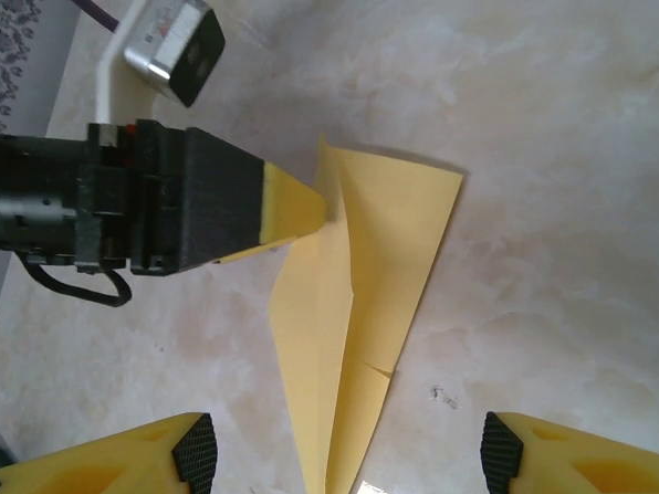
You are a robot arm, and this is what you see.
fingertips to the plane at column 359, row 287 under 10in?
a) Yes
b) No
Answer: a
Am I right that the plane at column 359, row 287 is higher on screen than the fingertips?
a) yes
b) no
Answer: a
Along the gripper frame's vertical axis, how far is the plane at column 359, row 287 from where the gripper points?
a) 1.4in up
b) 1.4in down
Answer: b
